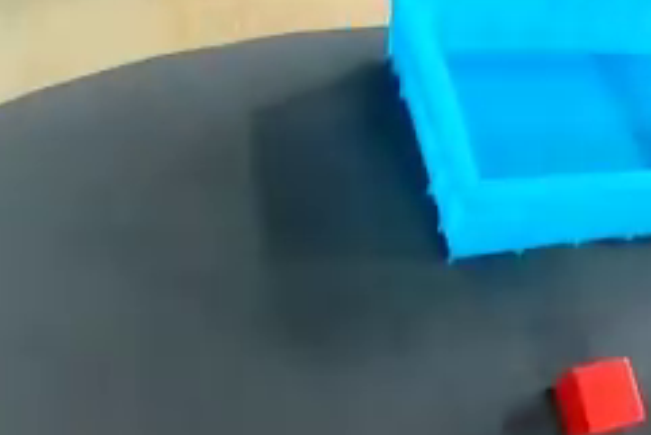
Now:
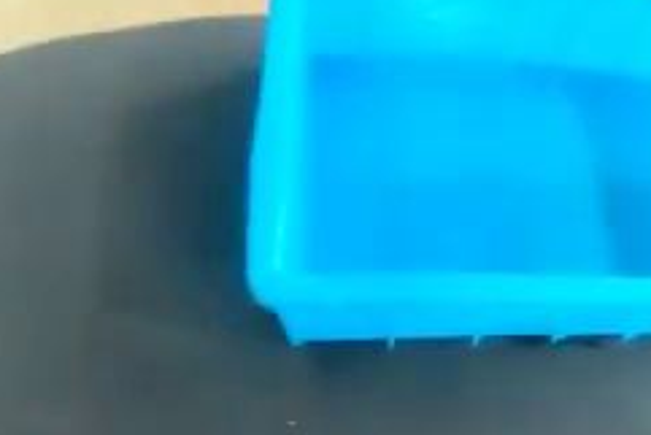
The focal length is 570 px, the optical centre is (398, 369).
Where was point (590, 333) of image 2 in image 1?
[649, 233]
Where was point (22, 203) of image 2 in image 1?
[167, 186]
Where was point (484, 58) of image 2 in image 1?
[525, 49]
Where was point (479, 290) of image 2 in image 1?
[601, 184]
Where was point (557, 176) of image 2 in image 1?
[598, 129]
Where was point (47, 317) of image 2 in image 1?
[219, 271]
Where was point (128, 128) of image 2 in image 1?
[254, 119]
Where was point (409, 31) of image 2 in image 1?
[472, 31]
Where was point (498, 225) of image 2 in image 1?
[568, 166]
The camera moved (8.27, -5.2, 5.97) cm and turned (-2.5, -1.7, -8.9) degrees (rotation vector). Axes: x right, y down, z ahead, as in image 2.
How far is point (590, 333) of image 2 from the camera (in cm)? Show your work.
Match in image 1: (649, 233)
Lens distortion: too large to triangulate
Depth ≈ 22.6 cm
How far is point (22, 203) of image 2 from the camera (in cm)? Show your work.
Match in image 1: (167, 186)
Lens distortion: too large to triangulate
Depth ≈ 22.9 cm
